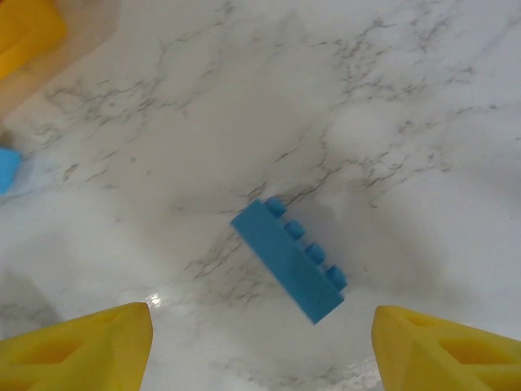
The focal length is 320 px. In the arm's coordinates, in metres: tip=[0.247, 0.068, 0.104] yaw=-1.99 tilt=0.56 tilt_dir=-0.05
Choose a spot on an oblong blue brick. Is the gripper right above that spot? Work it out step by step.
Oblong blue brick: at (289, 259)
Spot straight below the gripper: (290, 285)
Gap right in the image ~ -0.001 m
Gap up in the image ~ 0.012 m
Image right, in the arm's axes = (cos(yaw), sin(yaw)) = (cos(-1.99), sin(-1.99)) = (-0.407, -0.913)
Image up, in the arm's axes = (-sin(yaw), cos(yaw)) = (0.913, -0.407)
Move = gap right * image right + gap up * image up = -0.001 * (-0.407, -0.913) + 0.012 * (0.913, -0.407) = (0.011, -0.004) m
Goal = tip + move = (0.247, 0.068) + (0.011, -0.004) = (0.258, 0.064) m
Length of the move = sqrt(0.011**2 + (-0.004)**2) = 0.012 m
Lined up (within 0.02 m)? 0.012 < 0.02, so yes
